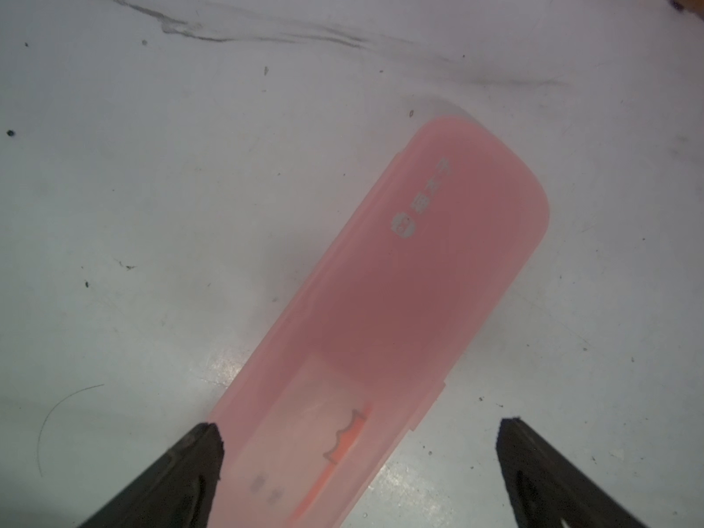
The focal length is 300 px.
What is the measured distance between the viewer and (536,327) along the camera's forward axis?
15.2cm

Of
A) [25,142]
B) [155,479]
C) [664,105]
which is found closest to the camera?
[155,479]

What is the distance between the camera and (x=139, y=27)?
0.13m

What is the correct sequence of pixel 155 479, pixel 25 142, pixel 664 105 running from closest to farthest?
pixel 155 479
pixel 25 142
pixel 664 105

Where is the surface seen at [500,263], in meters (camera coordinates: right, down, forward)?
(0.073, 0.000, 0.148)

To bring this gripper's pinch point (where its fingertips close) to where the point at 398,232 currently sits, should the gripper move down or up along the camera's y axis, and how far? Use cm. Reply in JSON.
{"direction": "up", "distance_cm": 6.5}

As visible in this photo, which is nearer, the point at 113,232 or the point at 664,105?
the point at 113,232

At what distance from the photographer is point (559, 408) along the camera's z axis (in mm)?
155

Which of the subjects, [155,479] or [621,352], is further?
[621,352]

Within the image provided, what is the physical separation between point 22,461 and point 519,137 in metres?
0.27

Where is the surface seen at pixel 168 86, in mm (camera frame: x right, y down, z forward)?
(-83, -75, 133)

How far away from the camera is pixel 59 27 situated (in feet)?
0.42

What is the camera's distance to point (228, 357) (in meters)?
0.14

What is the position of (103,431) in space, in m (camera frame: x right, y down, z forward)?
(-0.116, 0.073, 0.135)

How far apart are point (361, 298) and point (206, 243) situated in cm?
7.7

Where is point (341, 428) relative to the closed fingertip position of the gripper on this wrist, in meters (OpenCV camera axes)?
(-0.004, 0.024, 0.048)

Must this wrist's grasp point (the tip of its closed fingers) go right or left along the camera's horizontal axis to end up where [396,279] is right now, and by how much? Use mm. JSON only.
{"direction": "right", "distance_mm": 22}

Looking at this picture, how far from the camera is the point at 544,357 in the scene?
15.3 centimetres

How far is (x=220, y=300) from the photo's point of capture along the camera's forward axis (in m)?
0.14

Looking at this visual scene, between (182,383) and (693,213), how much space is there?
0.27 m

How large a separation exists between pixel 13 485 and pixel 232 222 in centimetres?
15.1

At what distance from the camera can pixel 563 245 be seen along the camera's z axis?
15.1 centimetres

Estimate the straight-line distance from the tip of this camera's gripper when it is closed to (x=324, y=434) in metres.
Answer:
0.06

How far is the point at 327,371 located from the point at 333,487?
0.06 meters

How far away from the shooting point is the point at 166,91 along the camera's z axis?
0.13 meters
